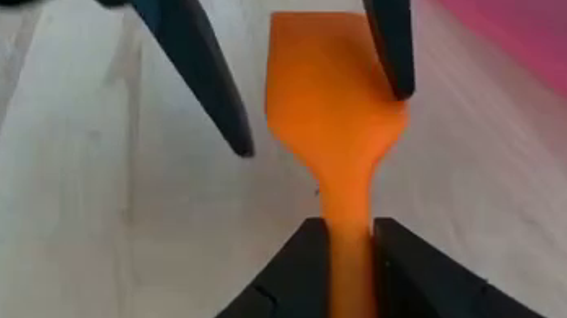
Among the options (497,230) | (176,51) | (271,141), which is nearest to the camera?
(176,51)

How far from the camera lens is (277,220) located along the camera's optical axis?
0.162 m

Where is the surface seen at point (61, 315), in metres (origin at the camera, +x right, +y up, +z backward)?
(-0.057, -0.040, -0.136)

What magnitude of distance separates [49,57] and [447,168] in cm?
16.8

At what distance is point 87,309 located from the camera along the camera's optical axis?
0.138 m

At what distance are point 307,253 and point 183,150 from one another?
10.6cm

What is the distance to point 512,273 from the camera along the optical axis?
0.491ft

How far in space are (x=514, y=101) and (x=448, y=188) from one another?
6.3 cm

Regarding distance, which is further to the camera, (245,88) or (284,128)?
(245,88)

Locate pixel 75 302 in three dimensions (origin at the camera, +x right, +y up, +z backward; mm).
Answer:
(-54, -37, -139)

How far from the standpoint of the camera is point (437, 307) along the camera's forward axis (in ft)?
0.223

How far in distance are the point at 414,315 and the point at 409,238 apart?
0.068ft

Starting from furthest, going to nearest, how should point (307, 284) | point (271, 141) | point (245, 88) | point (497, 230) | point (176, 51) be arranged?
point (245, 88) > point (271, 141) > point (497, 230) > point (176, 51) > point (307, 284)

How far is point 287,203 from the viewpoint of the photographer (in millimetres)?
167

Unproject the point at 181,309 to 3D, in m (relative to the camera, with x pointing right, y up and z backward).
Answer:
(-0.026, -0.039, -0.139)

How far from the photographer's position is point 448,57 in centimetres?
23.3

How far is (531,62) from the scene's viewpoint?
216 millimetres

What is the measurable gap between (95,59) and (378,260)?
17.4cm

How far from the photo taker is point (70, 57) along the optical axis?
0.225m

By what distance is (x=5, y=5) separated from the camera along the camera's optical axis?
17.9cm

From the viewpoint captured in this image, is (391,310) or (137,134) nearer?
(391,310)

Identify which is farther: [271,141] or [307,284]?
[271,141]

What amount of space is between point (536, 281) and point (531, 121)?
7.8 cm
